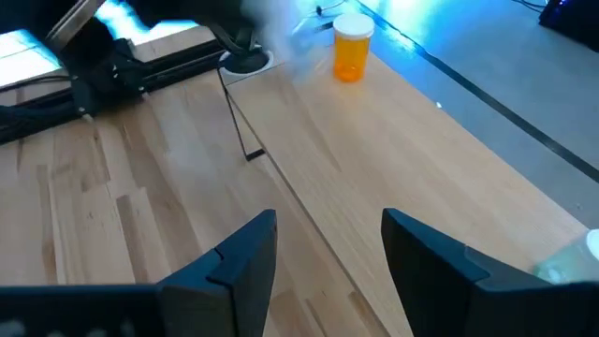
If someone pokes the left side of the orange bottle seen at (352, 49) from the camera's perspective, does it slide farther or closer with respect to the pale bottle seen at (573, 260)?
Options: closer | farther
closer

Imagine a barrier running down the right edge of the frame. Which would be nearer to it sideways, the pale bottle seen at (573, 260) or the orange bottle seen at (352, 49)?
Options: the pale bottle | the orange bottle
the pale bottle

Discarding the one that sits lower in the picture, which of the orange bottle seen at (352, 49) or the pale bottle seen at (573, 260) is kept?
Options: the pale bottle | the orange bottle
the orange bottle

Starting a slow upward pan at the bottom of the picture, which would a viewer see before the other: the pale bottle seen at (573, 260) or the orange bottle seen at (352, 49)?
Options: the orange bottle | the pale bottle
the pale bottle

